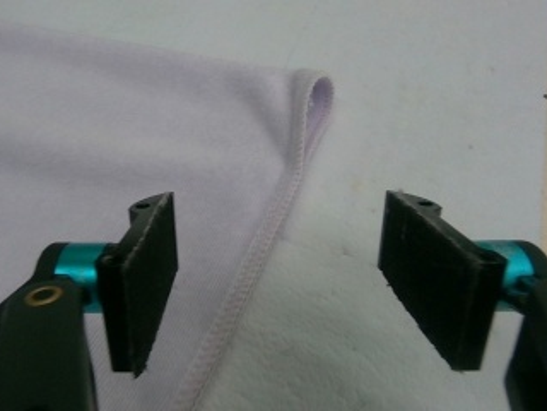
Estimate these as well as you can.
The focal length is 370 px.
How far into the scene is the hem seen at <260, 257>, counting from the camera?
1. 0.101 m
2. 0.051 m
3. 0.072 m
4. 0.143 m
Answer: 4.
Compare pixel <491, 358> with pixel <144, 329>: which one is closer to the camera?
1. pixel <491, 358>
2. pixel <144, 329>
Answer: 2.
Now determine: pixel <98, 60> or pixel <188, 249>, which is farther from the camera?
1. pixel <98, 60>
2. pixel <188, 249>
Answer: 1.
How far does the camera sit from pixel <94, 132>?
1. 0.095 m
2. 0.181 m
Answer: 2.
